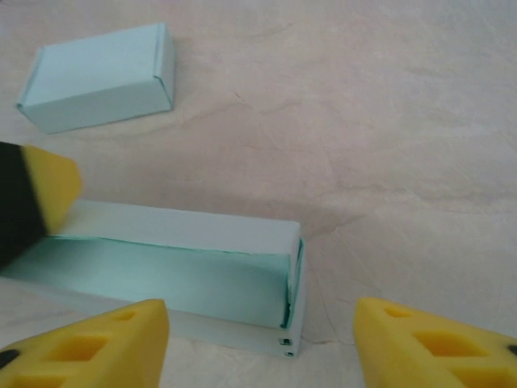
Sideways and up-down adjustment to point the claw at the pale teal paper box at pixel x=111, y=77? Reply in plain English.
15.0 centimetres left and 3.8 centimetres up, then it's aligned.
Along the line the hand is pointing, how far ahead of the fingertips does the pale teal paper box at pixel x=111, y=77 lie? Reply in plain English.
Around 27.5 centimetres forward.
